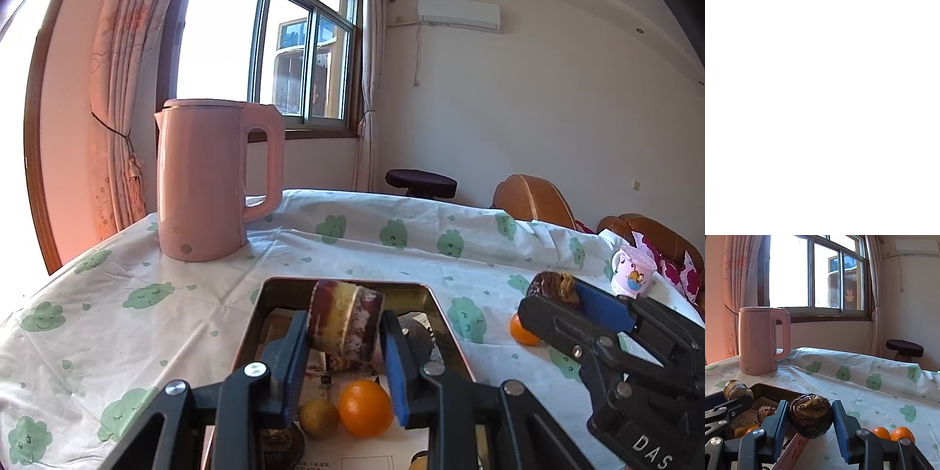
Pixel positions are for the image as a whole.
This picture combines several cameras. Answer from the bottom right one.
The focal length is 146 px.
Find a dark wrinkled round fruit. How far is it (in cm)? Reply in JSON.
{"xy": [810, 415], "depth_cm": 10.3}
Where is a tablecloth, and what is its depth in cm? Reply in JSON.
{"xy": [890, 393], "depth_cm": 33.1}
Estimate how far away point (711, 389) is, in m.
0.347
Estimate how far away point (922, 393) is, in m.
0.284
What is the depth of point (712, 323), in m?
0.866
